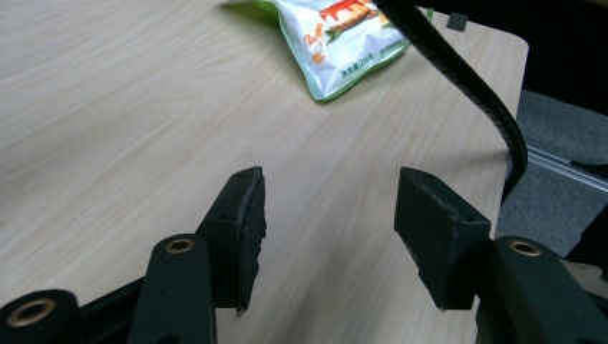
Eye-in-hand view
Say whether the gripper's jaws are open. Yes, the jaws are apart with a gap between them.
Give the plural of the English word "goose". Geese
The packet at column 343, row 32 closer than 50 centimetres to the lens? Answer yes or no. Yes
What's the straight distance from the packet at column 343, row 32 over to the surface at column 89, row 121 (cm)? 20.7 centimetres
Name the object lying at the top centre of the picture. A plastic food packet
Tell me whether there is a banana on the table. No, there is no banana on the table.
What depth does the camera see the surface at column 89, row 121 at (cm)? 22.0 centimetres
